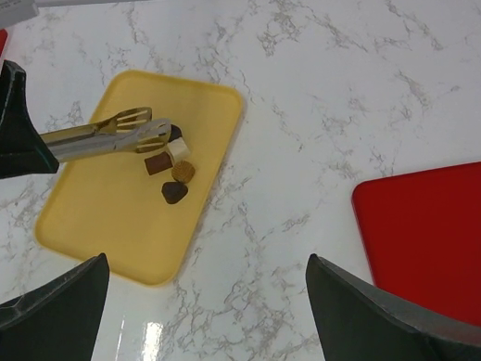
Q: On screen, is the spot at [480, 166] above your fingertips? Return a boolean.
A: True.
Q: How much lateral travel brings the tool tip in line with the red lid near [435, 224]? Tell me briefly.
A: Something like 10.4 inches right.
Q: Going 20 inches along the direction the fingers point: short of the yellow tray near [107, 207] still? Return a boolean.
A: false
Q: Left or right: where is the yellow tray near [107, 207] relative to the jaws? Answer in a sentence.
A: Pretty sure it's left.
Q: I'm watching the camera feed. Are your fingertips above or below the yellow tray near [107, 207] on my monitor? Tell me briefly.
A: The fingertips appear below the yellow tray near [107, 207] in the photo.
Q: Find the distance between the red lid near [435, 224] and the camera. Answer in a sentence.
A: It's roughly 16.3 inches from the lens.
